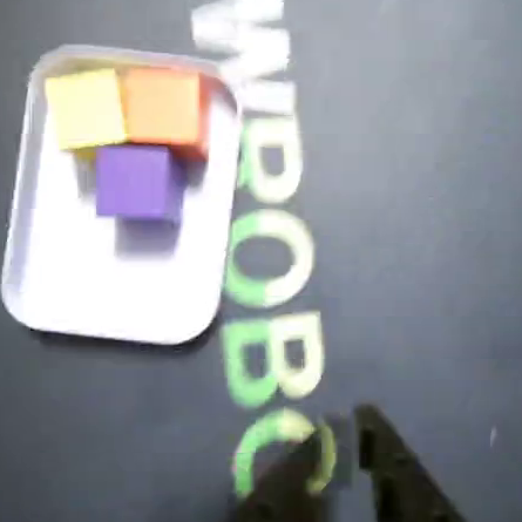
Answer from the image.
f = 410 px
<question>Please check if the yellow block seen at [85, 104]'s width goes beyond 40 mm.
[A] No
[B] Yes</question>
<answer>[A] No</answer>
<question>How far is the purple block seen at [140, 178] away from the white tray seen at [87, 275]?
[A] 74 mm
[B] 46 mm</question>
<answer>[B] 46 mm</answer>
